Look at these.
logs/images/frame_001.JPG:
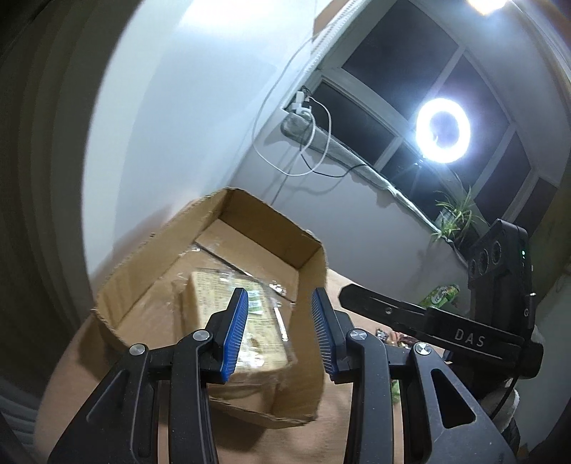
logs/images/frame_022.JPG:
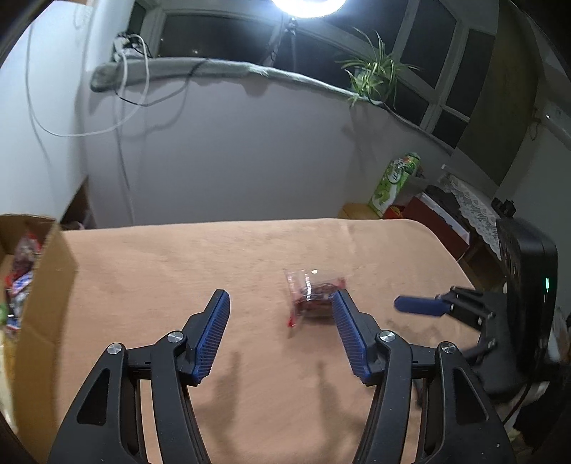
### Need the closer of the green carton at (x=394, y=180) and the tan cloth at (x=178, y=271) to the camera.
the tan cloth

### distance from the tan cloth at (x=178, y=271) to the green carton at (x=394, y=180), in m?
0.871 metres

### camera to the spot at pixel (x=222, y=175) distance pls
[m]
0.634 metres

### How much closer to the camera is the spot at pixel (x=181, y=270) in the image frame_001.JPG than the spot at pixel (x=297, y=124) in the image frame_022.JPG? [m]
0.369 metres

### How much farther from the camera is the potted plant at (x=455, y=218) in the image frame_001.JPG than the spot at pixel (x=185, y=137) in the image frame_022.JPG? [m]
0.182 metres

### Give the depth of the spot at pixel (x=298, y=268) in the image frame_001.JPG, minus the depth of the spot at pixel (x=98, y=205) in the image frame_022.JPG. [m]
-0.185 metres

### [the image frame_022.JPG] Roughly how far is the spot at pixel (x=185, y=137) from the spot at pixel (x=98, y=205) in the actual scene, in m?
0.378 metres

